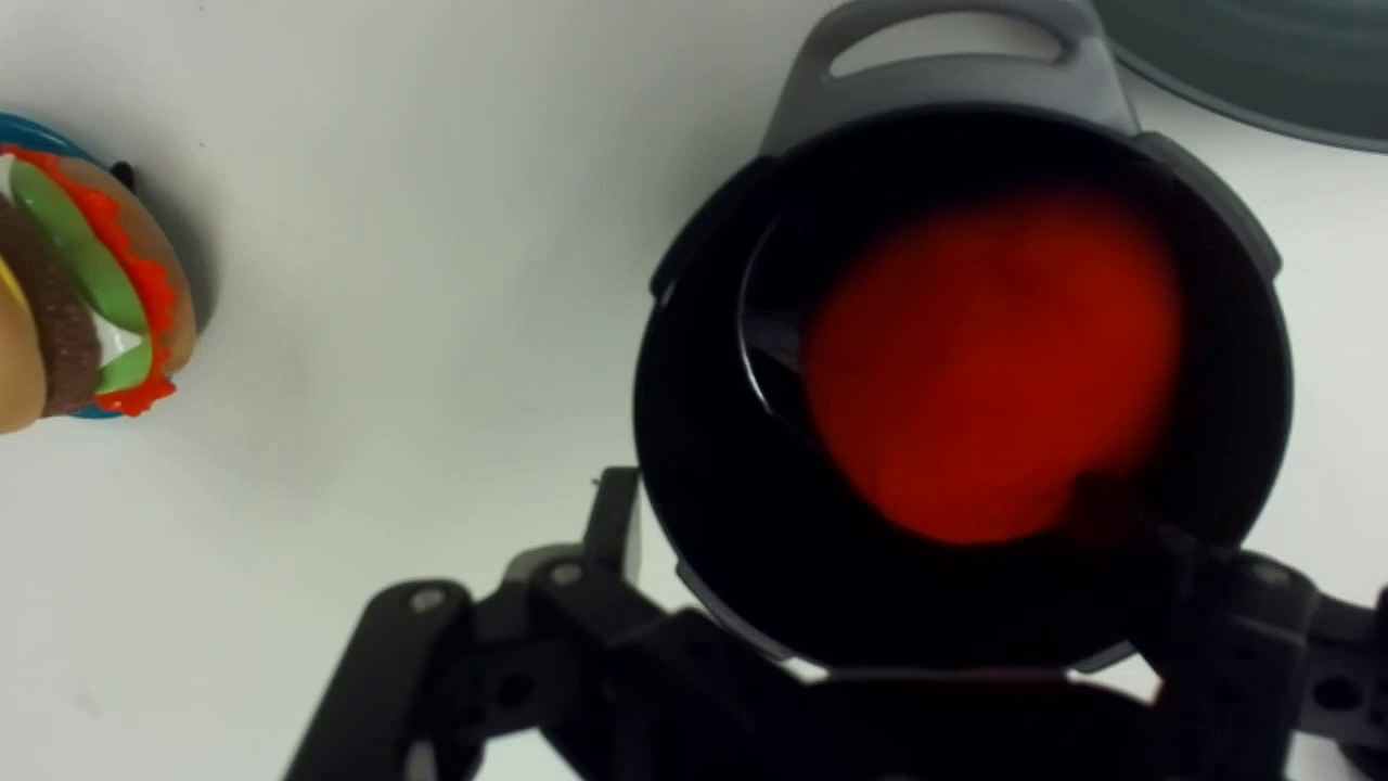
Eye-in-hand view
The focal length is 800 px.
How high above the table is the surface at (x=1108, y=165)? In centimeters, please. 6.5 cm
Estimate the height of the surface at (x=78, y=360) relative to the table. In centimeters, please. 5.1 cm
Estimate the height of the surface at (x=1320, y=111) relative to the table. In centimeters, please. 3.1 cm
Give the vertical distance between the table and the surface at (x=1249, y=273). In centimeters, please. 8.3 cm
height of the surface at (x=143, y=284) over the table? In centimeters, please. 3.3 cm
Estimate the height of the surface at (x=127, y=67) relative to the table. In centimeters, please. 0.0 cm
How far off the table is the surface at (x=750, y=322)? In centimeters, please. 2.2 cm
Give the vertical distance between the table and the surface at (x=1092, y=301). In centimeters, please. 7.6 cm
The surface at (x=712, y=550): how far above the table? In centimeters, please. 7.6 cm
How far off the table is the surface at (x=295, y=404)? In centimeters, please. 0.0 cm
